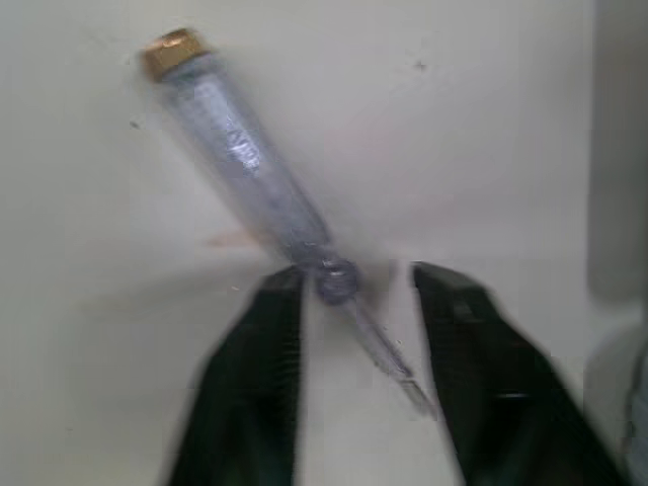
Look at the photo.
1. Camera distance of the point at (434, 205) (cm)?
10.2 centimetres.
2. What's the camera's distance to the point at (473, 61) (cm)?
9.1 centimetres.
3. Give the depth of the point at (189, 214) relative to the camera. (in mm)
95 millimetres.
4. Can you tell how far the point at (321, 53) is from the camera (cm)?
8.7 centimetres.
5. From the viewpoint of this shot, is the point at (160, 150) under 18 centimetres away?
Yes.
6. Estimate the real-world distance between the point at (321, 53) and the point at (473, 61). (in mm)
36 millimetres.
